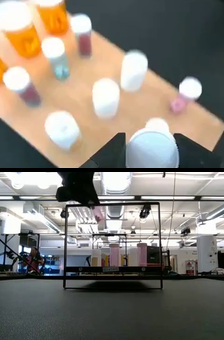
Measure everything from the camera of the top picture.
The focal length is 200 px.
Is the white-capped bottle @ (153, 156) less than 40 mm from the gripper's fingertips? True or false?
true
